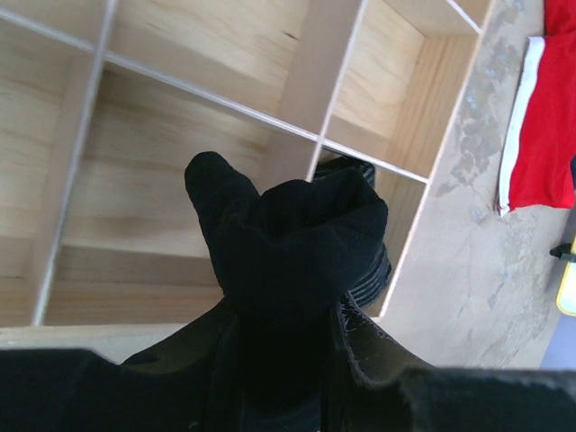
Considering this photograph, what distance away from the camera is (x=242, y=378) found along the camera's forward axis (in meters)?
0.10

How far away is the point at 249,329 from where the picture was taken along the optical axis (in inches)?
4.12

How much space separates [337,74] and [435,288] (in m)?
0.30

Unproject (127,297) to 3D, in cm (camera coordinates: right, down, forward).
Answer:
(-8.2, 4.2, 20.3)

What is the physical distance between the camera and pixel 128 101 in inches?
7.61

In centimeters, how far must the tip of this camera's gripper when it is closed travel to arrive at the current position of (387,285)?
15.6

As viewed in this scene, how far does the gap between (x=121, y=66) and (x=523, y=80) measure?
404 mm

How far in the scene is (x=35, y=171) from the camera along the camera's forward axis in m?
0.18

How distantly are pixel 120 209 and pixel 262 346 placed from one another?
0.432 ft

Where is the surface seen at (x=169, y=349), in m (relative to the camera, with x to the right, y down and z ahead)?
(-0.024, 0.027, 0.080)

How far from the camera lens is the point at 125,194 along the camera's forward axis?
0.672 ft

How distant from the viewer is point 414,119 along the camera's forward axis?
0.29 metres

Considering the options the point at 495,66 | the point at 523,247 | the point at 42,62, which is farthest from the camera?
the point at 523,247

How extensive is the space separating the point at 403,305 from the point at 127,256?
0.922ft

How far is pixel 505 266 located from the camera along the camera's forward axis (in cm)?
51.1

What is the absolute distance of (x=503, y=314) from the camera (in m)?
0.56

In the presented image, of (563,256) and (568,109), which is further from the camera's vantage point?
(563,256)

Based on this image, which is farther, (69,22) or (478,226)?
(478,226)

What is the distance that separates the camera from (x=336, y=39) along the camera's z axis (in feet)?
0.68

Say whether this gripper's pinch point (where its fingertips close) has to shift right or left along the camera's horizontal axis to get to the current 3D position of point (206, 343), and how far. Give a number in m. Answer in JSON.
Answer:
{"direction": "left", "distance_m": 0.021}

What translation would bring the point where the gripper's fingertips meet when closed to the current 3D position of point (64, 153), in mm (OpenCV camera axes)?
(-91, -51, 11)

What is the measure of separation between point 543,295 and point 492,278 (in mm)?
224

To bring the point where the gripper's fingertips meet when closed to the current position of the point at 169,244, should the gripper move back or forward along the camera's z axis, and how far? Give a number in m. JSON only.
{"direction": "forward", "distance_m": 0.078}

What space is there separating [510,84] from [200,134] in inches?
13.46

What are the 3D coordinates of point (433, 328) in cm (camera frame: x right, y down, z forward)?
(17.3, 13.4, 44.5)

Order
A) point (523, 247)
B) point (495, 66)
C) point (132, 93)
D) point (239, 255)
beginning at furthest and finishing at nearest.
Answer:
point (523, 247), point (495, 66), point (132, 93), point (239, 255)

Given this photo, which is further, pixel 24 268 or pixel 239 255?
pixel 24 268
